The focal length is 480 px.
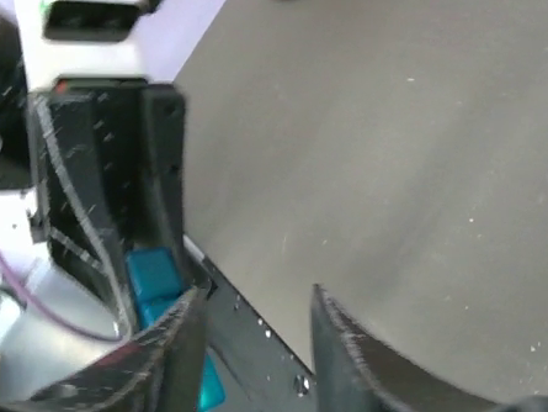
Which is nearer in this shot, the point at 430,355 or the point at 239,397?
the point at 430,355

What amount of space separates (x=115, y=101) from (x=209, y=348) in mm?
342

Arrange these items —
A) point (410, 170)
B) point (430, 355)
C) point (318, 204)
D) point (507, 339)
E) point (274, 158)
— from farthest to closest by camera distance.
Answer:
point (274, 158) > point (318, 204) > point (410, 170) > point (430, 355) > point (507, 339)

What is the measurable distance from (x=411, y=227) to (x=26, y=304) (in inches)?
26.88

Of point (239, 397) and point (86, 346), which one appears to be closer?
point (239, 397)

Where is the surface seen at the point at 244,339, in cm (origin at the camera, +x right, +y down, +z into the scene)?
(-3.1, 14.0, 49.8)

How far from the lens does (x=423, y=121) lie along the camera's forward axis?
0.466m

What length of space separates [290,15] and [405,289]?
16.33 inches

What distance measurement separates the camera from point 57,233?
0.846 ft

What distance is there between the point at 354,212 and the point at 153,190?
262 mm

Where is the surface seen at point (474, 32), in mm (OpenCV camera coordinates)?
(192, -165, 468)

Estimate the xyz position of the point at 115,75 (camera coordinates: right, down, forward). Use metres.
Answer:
(-0.082, -0.067, 0.252)

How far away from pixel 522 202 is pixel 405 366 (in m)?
0.342

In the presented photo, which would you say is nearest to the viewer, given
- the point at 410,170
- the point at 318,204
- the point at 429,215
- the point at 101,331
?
the point at 429,215

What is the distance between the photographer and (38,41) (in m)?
0.232

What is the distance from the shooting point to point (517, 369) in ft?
1.112

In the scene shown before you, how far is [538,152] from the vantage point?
38.8 centimetres

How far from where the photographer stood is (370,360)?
0.289ft

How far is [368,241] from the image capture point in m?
0.454

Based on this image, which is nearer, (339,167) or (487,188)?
(487,188)

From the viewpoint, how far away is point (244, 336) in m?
0.500

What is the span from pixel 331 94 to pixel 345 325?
18.56 inches

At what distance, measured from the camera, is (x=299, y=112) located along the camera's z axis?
0.575m
